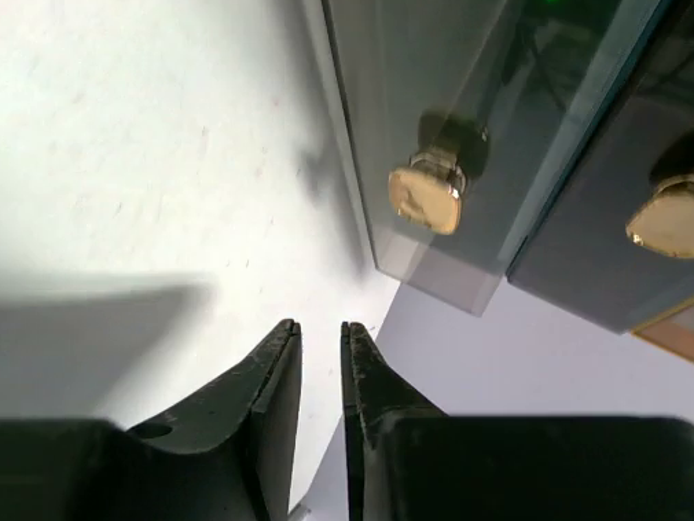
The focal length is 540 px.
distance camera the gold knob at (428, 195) I'd estimate 0.18 meters.
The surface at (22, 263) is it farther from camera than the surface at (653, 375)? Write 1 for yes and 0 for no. 0
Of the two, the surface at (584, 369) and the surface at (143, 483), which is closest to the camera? Going with the surface at (143, 483).
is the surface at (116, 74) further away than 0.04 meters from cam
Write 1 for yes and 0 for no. 1
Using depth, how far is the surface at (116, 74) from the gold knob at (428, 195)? Looks like 0.11 meters.
